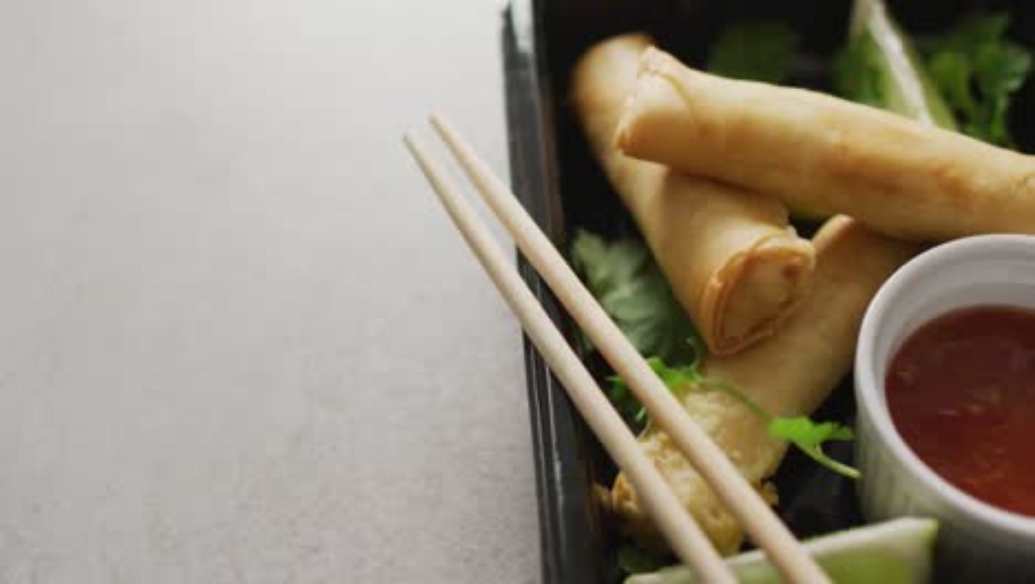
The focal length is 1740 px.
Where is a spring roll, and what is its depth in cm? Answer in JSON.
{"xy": [775, 381], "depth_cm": 42.0}
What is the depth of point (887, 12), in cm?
50.1
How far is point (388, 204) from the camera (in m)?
0.554
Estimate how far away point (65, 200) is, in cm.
56.0
